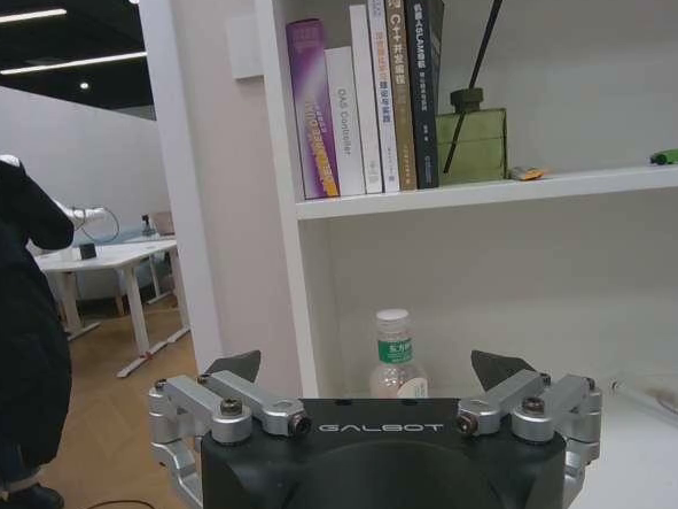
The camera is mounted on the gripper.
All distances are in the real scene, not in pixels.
distance the point at (600, 63) to the point at (2, 457) = 210 centimeters
the point at (623, 444) range from camera = 57 centimeters
lens-to-point at (242, 63) distance = 70 centimeters
Euclidean distance the point at (242, 63) to the point at (213, 89) = 6 centimeters
